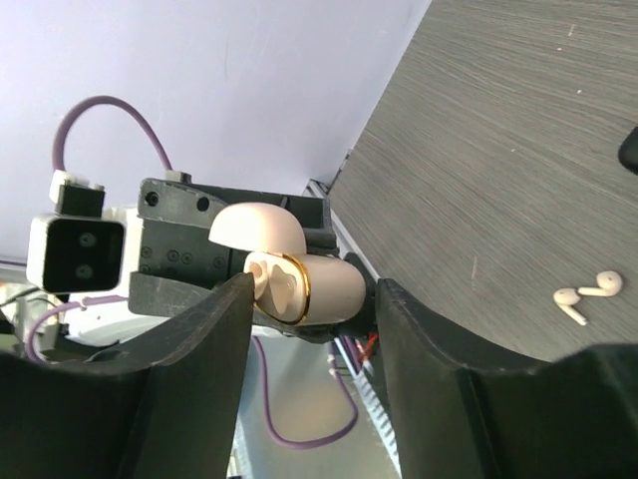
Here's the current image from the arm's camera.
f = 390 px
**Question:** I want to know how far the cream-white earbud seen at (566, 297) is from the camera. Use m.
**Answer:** 0.313 metres

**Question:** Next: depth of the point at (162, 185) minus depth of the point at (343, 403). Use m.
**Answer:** -0.334 metres

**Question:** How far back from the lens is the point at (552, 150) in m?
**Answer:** 0.358 metres

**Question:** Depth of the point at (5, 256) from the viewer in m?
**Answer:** 0.621 metres

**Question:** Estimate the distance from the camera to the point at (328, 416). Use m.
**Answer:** 0.556 metres

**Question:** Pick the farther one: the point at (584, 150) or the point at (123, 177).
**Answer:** the point at (123, 177)

